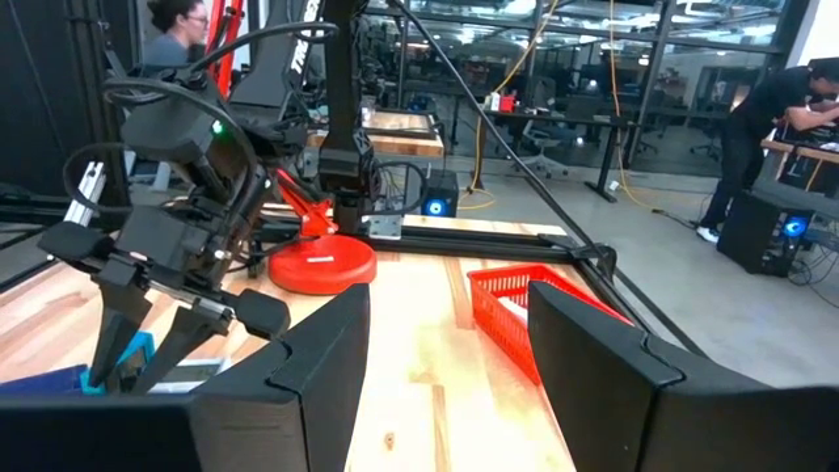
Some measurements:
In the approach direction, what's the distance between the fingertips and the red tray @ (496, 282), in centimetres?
36.4 centimetres

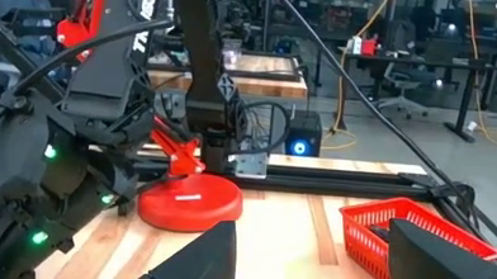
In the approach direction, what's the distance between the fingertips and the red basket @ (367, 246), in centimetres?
31.3 centimetres

